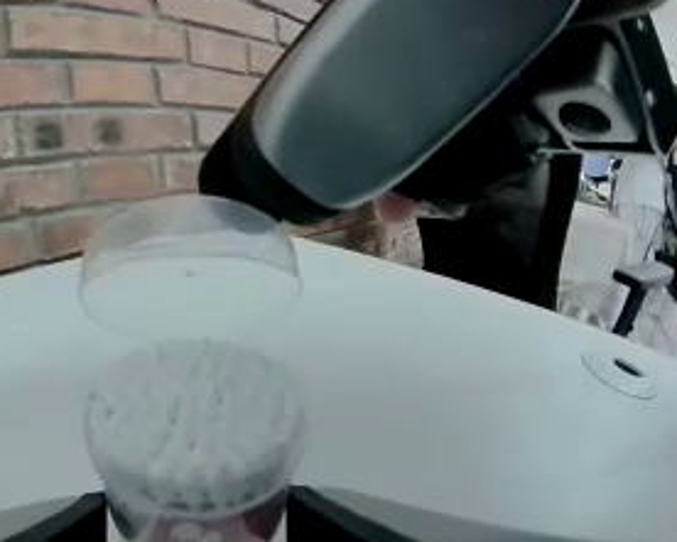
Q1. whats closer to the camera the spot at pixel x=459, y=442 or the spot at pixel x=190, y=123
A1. spot at pixel x=459, y=442

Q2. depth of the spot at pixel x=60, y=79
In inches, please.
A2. 11.9

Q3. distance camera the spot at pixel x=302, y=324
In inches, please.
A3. 11.2

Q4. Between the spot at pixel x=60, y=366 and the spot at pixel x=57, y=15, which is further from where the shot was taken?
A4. spot at pixel x=57, y=15

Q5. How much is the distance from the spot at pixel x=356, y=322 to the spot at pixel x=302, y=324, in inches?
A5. 1.8

